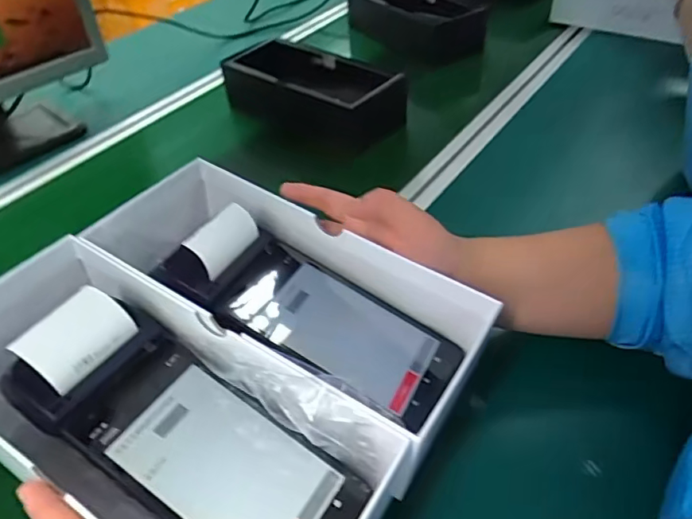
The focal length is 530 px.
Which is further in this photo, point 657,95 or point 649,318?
point 657,95

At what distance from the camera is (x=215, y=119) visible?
835 millimetres

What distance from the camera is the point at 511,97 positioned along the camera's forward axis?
0.78m

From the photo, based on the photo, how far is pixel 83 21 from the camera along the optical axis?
75.3cm

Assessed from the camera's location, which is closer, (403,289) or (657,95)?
(403,289)

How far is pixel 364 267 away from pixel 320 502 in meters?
0.16

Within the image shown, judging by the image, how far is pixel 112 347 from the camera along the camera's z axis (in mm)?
317

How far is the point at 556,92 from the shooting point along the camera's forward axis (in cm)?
80.7

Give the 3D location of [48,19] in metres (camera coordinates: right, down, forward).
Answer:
(-0.402, -0.325, 0.719)

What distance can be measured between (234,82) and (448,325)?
0.56 metres

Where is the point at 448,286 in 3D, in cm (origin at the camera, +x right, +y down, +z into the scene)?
(6.9, 1.8, 35.7)

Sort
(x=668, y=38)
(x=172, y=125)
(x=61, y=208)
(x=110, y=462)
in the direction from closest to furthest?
(x=110, y=462) → (x=61, y=208) → (x=172, y=125) → (x=668, y=38)

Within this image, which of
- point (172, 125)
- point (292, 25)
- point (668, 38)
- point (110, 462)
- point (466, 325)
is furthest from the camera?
point (292, 25)

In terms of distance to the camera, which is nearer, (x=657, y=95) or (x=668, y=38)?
(x=657, y=95)

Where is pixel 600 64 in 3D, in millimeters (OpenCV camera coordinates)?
(423, -324, 880)

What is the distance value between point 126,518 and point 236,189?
236 millimetres

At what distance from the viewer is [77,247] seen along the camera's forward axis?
365 mm

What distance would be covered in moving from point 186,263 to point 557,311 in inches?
10.74

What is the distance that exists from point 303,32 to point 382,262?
90.0 cm

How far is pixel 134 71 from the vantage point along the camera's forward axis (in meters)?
1.05

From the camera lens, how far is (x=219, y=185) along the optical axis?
42.7 cm

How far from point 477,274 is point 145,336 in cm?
22.7

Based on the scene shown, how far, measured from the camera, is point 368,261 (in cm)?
38.3
